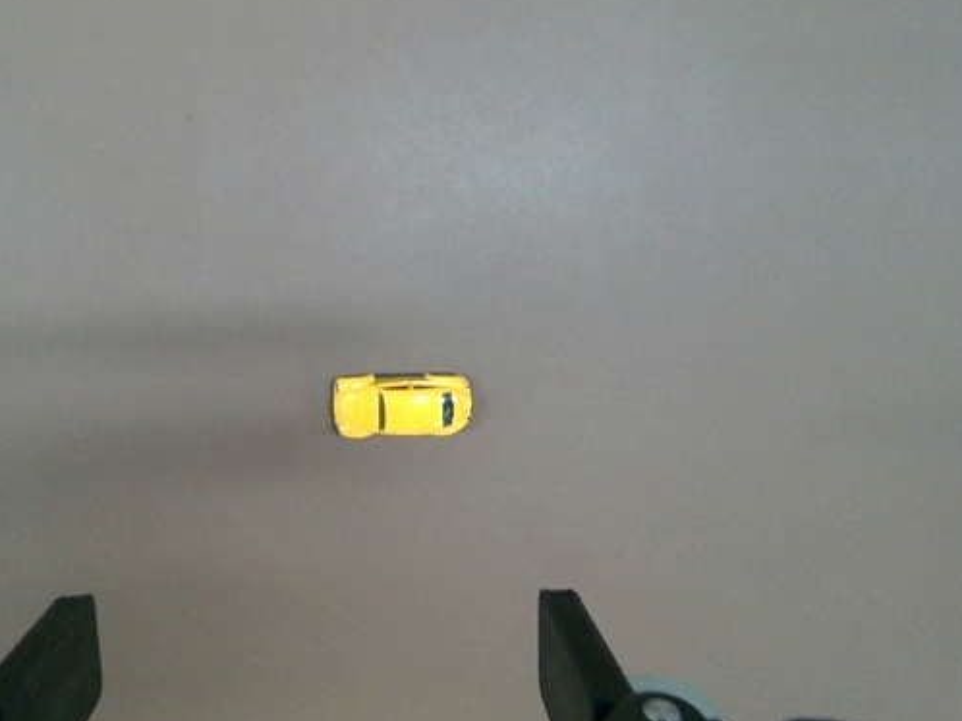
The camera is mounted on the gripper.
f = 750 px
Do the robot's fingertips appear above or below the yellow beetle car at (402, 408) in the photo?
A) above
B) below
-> B) below
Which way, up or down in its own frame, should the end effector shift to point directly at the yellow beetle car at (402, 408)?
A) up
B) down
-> B) down
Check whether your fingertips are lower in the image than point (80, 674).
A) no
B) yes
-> A) no
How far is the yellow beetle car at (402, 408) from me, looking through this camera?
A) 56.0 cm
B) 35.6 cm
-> A) 56.0 cm
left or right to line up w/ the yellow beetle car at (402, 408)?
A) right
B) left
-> A) right
